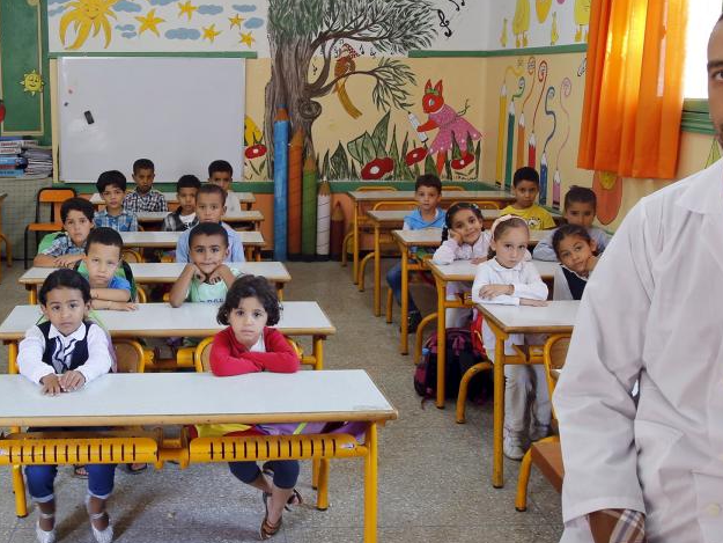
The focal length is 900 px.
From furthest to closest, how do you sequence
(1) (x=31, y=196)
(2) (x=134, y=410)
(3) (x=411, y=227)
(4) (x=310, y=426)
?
(1) (x=31, y=196), (3) (x=411, y=227), (4) (x=310, y=426), (2) (x=134, y=410)

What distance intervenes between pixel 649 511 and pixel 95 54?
22.6 feet

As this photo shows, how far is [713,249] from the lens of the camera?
1486 millimetres

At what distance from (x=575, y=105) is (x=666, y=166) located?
4.91 ft

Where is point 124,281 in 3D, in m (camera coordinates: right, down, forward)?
(-1.03, 0.05, 3.78)

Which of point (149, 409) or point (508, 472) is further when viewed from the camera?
point (508, 472)

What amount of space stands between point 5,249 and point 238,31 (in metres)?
2.74

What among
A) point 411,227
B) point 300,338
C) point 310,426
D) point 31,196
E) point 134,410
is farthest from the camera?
point 31,196

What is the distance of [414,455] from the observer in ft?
12.6

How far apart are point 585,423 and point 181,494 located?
84.1 inches

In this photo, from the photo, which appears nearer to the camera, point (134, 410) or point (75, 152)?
point (134, 410)

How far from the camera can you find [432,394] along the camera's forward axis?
15.0ft

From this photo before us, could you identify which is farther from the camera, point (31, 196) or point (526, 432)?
point (31, 196)

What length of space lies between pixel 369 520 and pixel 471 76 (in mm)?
6002

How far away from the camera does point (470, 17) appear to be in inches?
312

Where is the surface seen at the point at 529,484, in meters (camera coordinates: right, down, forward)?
(0.62, 0.82, 3.64)

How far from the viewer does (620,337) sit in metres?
1.57

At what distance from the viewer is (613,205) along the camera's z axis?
5.56 meters

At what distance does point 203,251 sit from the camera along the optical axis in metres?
3.85

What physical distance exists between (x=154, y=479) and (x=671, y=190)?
2.48 metres

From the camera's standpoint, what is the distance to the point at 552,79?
21.6 feet

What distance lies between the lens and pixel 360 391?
2.59 meters

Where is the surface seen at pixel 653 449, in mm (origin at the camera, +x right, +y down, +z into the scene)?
(444, 278, 1505)
